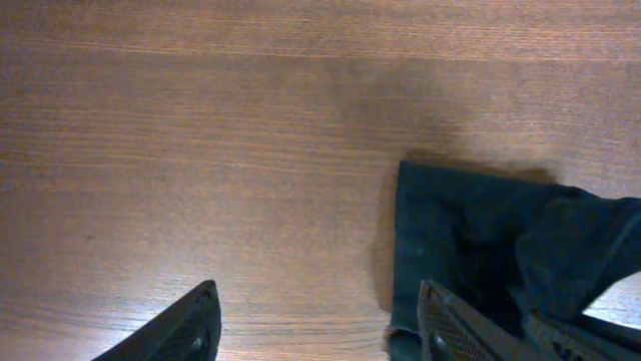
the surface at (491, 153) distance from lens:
0.292m
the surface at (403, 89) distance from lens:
0.290m
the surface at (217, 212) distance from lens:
0.306m
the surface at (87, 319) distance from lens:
0.320m
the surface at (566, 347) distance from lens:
0.167m
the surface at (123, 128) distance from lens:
0.303m
